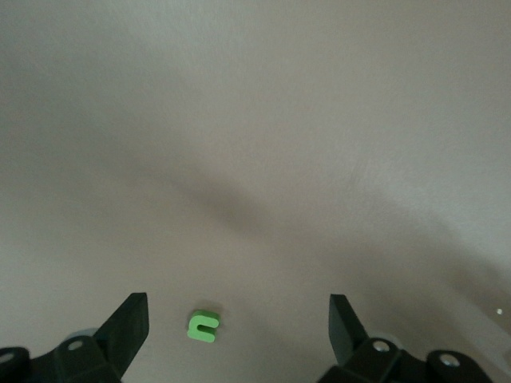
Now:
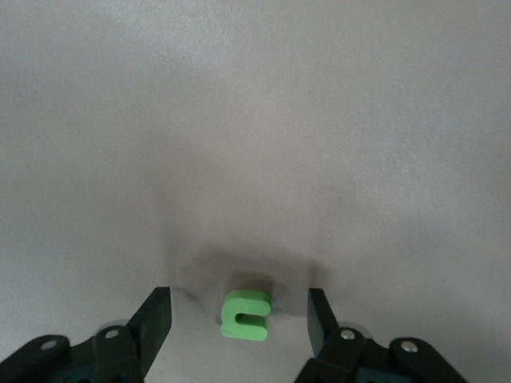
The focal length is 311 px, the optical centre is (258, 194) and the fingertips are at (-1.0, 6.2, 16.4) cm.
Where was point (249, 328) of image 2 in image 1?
[205, 334]
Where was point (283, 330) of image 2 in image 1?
[225, 338]
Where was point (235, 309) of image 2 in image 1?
[198, 322]
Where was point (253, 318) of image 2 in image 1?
[208, 328]
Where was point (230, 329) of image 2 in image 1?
[193, 333]
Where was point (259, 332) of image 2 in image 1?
[210, 337]
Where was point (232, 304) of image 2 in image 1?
[196, 318]
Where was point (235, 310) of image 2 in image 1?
[197, 322]
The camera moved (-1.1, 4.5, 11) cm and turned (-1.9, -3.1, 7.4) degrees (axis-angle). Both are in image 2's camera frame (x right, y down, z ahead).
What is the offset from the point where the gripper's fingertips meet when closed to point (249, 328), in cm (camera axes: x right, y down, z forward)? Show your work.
In image 1: (205, 334)
Lens distortion: small, but the shift is too small to rely on once the turn is undone
Depth ~ 15.0 cm
Right of the camera = (x - centre x) * depth / focal length = (249 - 258) * 15.0 / 311 = -0.4 cm
Down from the camera = (y - centre y) * depth / focal length = (328 - 194) * 15.0 / 311 = 6.5 cm
From the fingertips = (right, down, depth) - fingertips = (-0.4, 6.5, 15.0) - (-1.0, 6.2, 16.4) = (0.6, 0.3, -1.4) cm
Would the fingertips close on that exact spot? yes
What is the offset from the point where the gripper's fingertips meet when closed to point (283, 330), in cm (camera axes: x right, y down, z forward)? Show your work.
In image 1: (225, 338)
Lens distortion: small
Without the rotation = (225, 338) rotated by (1.9, 3.1, -7.4) degrees = (260, 327)
Parallax in x = 260 - 283 = -23 px
Pixels from centre = 260 - 258 = 2 px
Depth = (focal length * move right - pixels from centre * move ahead) / parallax = (311 * (-1.1) - 2 * 11) / (-23) = (-342.1 - 22) / (-23) = -364.1 / (-23) = 15.8 cm
Right of the camera = (x - centre x) * depth / focal length = (283 - 258) * 15.8 / 311 = 1.3 cm
Down from the camera = (y - centre y) * depth / focal length = (330 - 194) * 15.8 / 311 = 6.9 cm
From the fingertips = (right, down, depth) - fingertips = (1.3, 6.9, 15.8) - (-1.0, 6.2, 16.4) = (2.3, 0.7, -0.6) cm
Would the fingertips close on that exact spot? maybe
